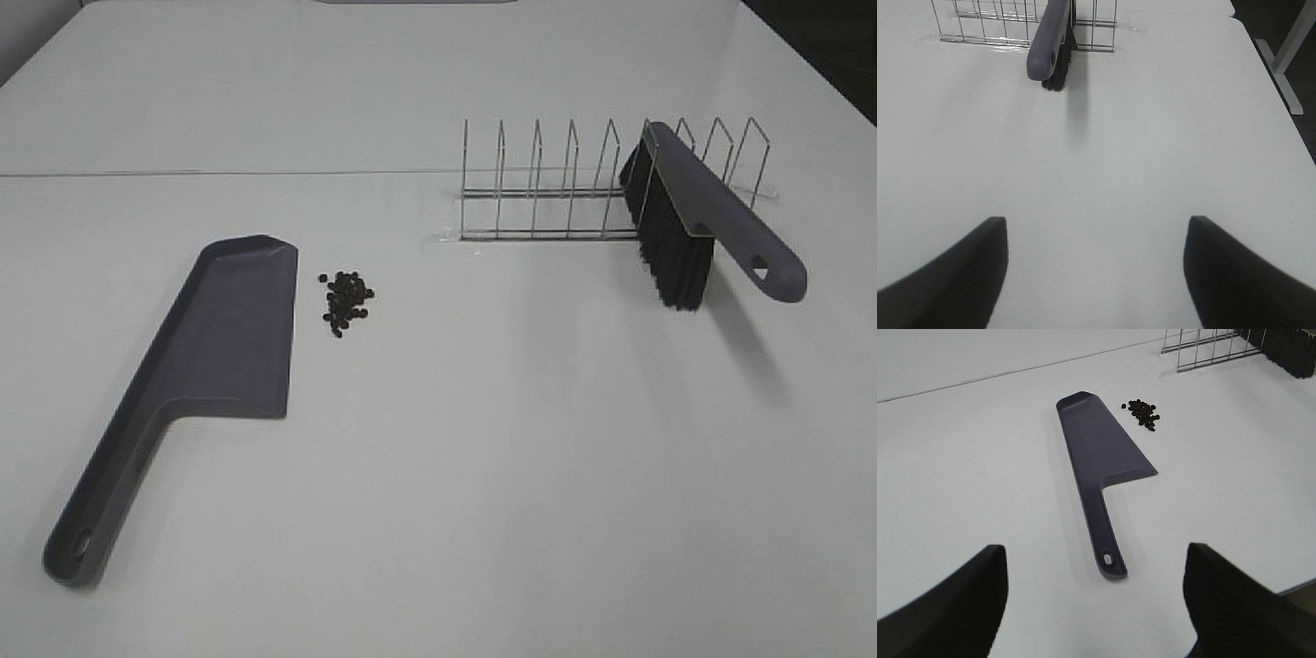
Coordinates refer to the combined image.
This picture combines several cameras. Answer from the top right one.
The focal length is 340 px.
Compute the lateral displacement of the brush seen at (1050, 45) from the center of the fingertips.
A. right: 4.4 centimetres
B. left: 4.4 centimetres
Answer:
B. left: 4.4 centimetres
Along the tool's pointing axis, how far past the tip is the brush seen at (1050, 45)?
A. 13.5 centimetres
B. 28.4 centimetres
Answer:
B. 28.4 centimetres
